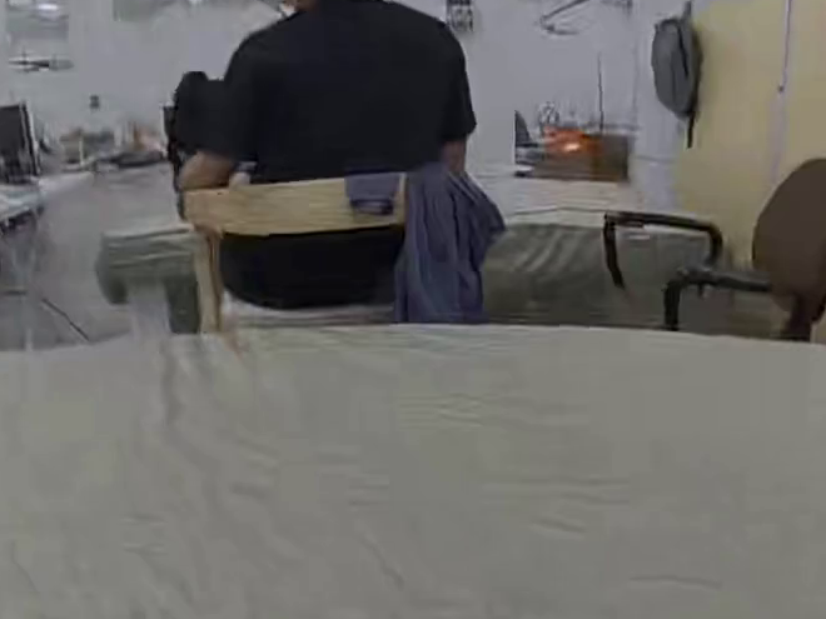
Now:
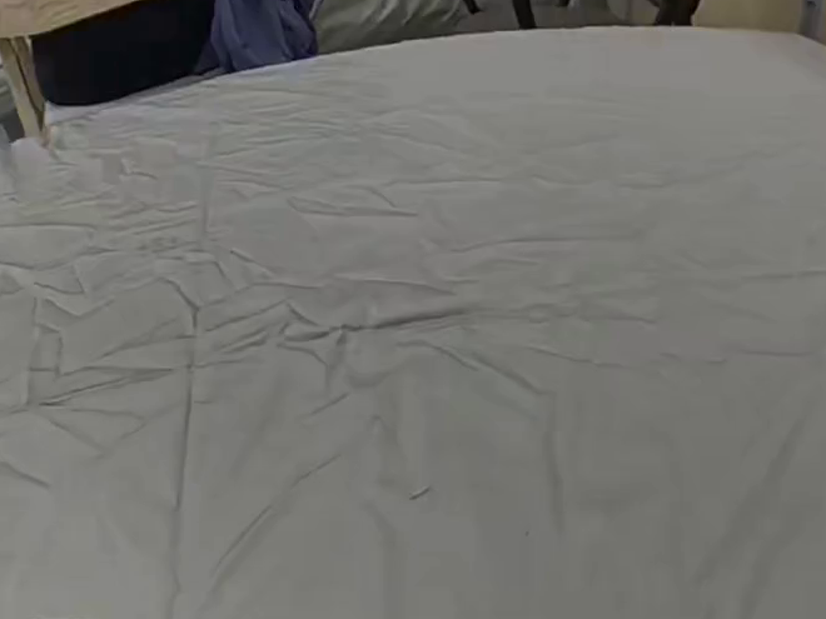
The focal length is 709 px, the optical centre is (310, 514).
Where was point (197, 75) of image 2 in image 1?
[375, 310]
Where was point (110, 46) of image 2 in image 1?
[299, 259]
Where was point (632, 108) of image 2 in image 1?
[766, 444]
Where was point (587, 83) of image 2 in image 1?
[729, 409]
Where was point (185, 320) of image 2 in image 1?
[390, 595]
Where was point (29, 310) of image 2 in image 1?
[240, 537]
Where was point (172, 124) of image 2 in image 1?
[362, 369]
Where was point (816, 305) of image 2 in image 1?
out of view
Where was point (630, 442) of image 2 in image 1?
out of view
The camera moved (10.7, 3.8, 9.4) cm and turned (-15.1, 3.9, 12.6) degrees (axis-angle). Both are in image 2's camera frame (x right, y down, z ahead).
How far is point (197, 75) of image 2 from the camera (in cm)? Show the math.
In image 1: (375, 310)
Lens distortion: too large to triangulate
Depth: about 112.6 cm
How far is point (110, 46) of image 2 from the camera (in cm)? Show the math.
In image 1: (299, 259)
Lens distortion: too large to triangulate
Depth: about 102.8 cm
